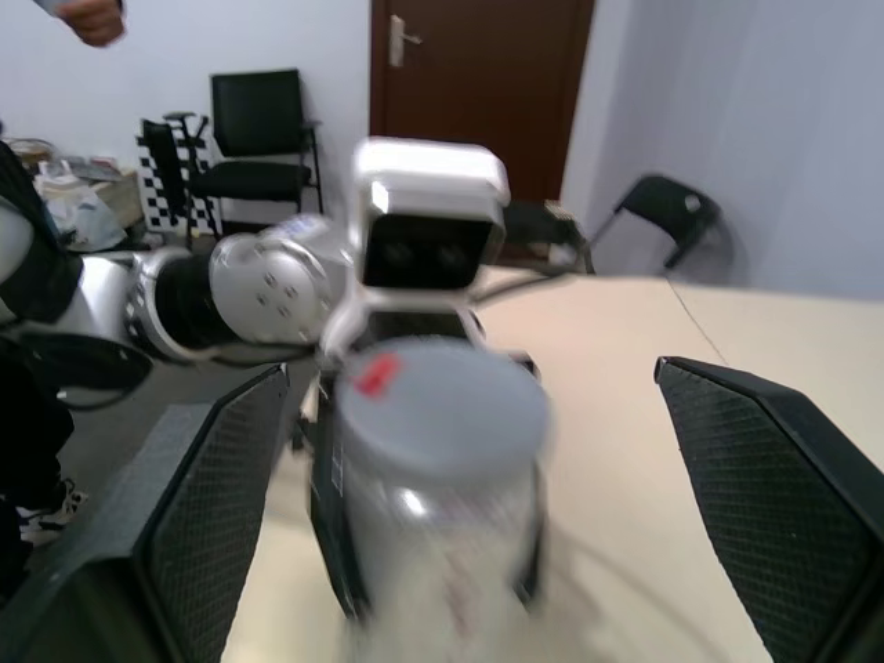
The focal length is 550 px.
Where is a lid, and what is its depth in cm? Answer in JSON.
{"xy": [439, 410], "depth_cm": 10.8}
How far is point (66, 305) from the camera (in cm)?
28.5
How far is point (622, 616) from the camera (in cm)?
28.6
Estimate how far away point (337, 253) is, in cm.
26.5
